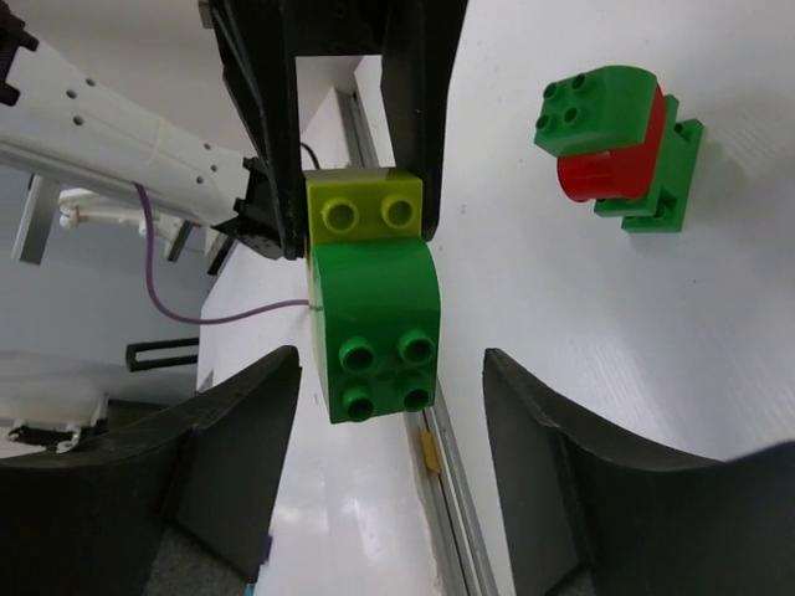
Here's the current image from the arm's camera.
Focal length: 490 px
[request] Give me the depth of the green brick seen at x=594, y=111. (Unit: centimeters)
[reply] 21.0 cm.
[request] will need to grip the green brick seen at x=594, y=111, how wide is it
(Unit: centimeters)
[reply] 3.4 cm.
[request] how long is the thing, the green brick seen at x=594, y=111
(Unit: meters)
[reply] 0.050 m.
